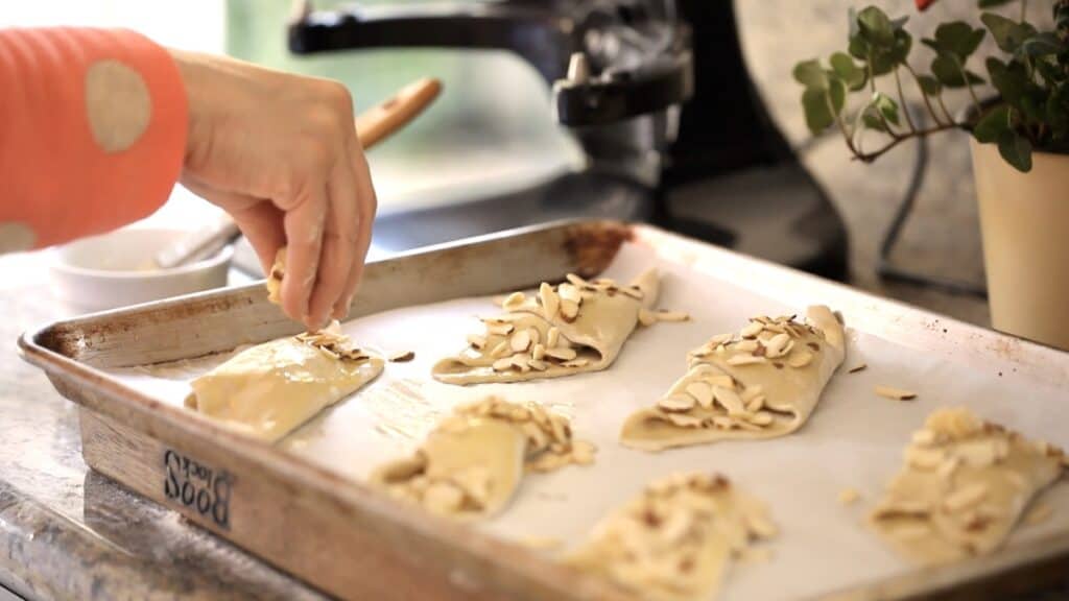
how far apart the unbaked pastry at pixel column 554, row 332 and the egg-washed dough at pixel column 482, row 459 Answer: Somewhere around 15.7 centimeters.
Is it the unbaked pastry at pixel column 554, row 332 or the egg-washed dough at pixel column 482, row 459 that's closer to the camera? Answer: The egg-washed dough, it seems.
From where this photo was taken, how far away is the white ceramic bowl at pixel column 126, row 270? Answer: Maybe 115.9 centimeters.
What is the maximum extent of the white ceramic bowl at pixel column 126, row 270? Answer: around 9.7 centimeters
